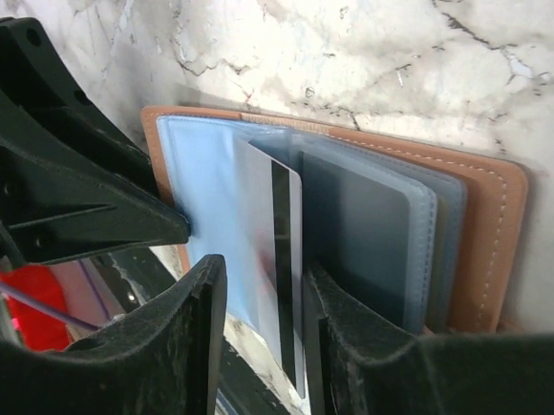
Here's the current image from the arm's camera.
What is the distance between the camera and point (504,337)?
0.034 m
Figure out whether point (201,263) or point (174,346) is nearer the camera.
point (174,346)
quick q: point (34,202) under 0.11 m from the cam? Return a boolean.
false
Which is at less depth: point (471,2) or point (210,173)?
point (471,2)
